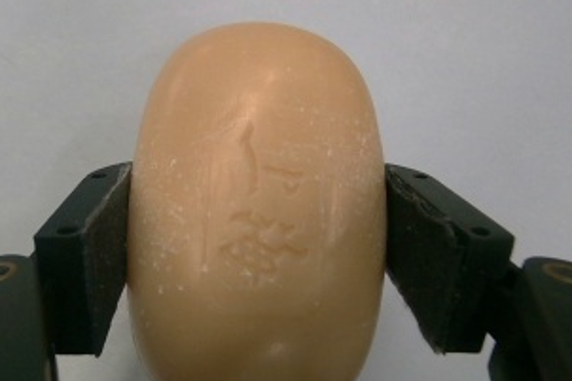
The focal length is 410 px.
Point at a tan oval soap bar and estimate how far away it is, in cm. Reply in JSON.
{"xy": [258, 196], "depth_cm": 7.6}
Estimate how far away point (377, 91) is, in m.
0.156
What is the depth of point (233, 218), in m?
0.076
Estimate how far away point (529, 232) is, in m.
0.148
